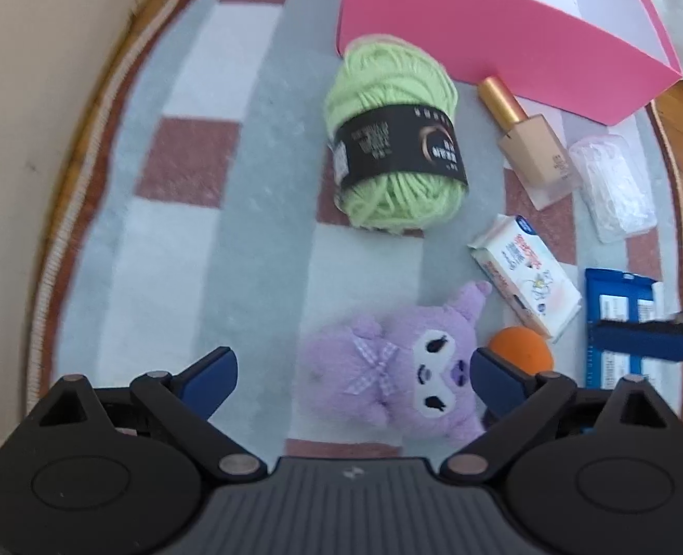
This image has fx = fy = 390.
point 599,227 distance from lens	26.6 centimetres
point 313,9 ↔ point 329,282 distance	24.5 centimetres
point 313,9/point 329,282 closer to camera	point 329,282
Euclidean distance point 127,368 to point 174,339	4.0 centimetres
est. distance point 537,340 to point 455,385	6.5 centimetres
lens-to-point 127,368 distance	21.6 centimetres
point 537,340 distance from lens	21.8 centimetres
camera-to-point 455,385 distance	20.1 centimetres
